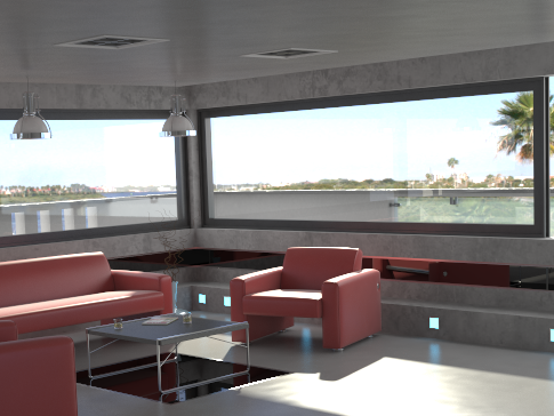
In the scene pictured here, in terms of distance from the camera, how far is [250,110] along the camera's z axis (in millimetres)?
12207

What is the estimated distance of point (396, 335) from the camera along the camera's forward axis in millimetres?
10203

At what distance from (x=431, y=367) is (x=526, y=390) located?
1.07 metres

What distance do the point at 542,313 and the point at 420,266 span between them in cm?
149

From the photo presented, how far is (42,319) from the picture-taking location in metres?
9.10

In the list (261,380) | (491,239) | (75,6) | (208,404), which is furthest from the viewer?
(491,239)

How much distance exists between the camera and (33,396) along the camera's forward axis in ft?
21.5

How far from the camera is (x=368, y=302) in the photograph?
390 inches

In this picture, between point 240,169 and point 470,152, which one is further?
point 240,169

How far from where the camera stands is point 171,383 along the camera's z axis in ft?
27.1

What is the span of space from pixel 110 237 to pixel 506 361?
506 centimetres

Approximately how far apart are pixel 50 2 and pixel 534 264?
5.98m

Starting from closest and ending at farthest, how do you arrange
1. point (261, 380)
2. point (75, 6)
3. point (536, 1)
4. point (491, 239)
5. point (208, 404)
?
1. point (75, 6)
2. point (536, 1)
3. point (208, 404)
4. point (261, 380)
5. point (491, 239)

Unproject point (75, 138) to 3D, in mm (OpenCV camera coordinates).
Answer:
(-2320, -798, 11619)

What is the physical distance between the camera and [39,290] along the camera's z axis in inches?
395

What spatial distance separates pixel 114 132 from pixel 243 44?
4.96 metres

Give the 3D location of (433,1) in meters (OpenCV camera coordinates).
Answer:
(0.86, -1.13, 5.76)

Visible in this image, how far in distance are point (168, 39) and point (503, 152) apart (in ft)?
14.2

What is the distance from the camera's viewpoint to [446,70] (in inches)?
402

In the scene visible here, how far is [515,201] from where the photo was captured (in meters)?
9.97

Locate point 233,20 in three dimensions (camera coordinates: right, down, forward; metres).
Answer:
(-0.26, -1.11, 6.08)

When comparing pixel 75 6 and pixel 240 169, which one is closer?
pixel 75 6

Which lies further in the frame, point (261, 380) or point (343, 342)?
point (343, 342)
